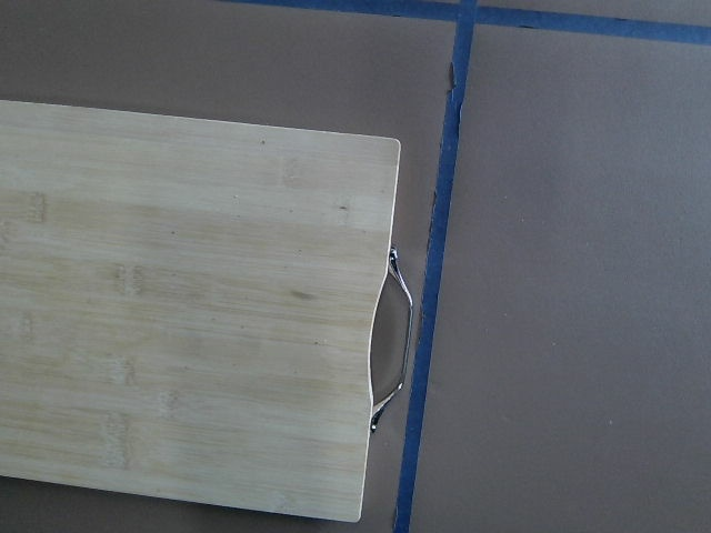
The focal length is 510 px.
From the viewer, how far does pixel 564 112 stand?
0.311 metres

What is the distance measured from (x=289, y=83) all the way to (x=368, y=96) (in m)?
0.050

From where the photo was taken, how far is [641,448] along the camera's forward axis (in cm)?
32.7

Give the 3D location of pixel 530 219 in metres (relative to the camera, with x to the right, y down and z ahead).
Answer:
(0.107, -0.028, 0.318)

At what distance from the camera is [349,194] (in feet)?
1.024

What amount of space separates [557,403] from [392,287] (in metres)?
0.129

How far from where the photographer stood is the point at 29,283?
32.4 cm

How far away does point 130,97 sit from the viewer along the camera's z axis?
1.063 feet

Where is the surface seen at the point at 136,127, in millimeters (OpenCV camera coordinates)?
(-135, -84, 315)

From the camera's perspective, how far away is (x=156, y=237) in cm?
31.9

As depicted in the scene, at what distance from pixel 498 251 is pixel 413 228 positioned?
0.179 ft

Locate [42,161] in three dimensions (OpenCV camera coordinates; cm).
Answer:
(-19.4, -6.4, 31.7)

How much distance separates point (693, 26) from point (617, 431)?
252 millimetres

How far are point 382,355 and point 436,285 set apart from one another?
56 millimetres

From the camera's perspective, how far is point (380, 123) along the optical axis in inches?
12.50

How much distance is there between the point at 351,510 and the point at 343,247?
0.555 feet

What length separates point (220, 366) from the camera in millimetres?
324

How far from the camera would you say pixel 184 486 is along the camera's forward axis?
33.2 cm
